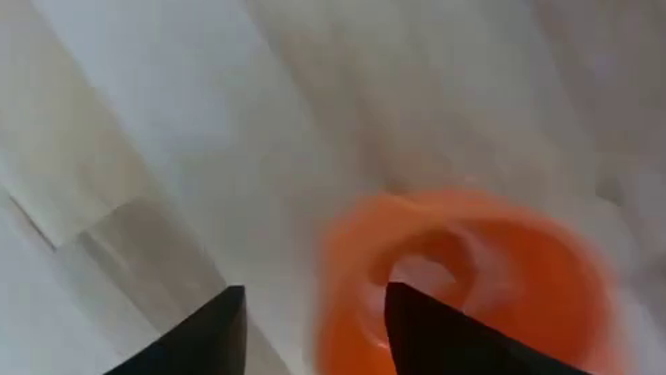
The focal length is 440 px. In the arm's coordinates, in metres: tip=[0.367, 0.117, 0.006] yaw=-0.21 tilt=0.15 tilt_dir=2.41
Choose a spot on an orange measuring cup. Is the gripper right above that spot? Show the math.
Orange measuring cup: pixel (451, 242)
Where the gripper would land: (316, 282)
Offset right in the image ~ 0.035 m
Offset up in the image ~ 0.013 m
Image right, in the arm's axes = (cos(yaw), sin(yaw)) = (cos(-0.21), sin(-0.21)) = (0.978, -0.208)
Image up, in the arm's axes = (-sin(yaw), cos(yaw)) = (0.208, 0.978)
Move = offset right * image right + offset up * image up = 0.035 * (0.978, -0.208) + 0.013 * (0.208, 0.978) = (0.037, 0.005) m
New position = tip + move = (0.367, 0.117) + (0.037, 0.005) = (0.404, 0.122) m
Length of the move = sqrt(0.037**2 + 0.005**2) = 0.037 m
Lined up (within 0.02 m)? 0.037 >= 0.02, so no
